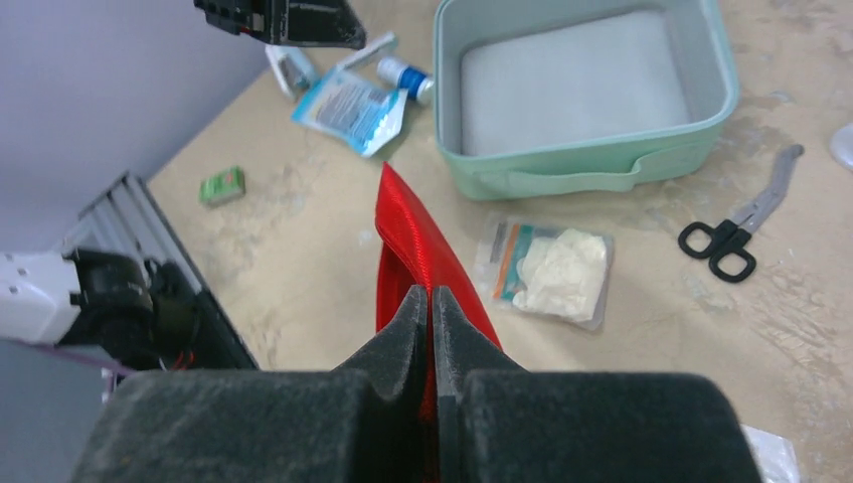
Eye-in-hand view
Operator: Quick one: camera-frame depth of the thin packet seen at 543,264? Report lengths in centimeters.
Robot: 41.4 centimeters.
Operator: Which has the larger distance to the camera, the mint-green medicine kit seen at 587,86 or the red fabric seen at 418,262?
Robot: The mint-green medicine kit.
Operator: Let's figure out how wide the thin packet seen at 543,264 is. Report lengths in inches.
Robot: 3.5 inches.
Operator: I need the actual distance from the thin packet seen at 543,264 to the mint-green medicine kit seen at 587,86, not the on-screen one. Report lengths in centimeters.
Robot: 20.9 centimeters.
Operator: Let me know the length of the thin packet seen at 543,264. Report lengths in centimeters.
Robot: 12.7 centimeters.
